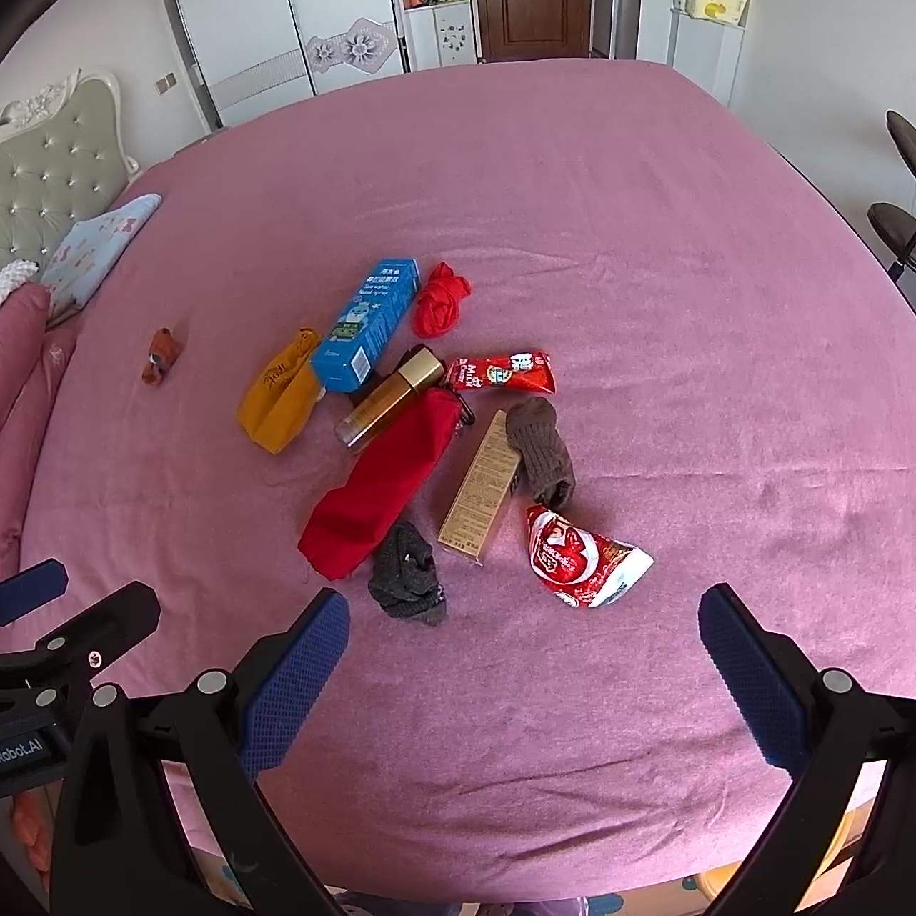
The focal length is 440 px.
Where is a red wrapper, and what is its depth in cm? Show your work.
Pixel: (526, 369)
Edge pixels: (447, 372), (551, 372)
Apparent size = 551 − 447 = 104 px
Real size ≈ 10.0 cm
Depth = focal length × real size ÷ apparent size = 440 × 10.0 ÷ 104 = 42.3 cm
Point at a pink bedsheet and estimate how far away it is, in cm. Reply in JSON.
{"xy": [765, 424], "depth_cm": 39.0}
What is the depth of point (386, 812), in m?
0.257
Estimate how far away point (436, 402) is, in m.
0.368
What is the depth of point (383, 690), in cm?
30.8
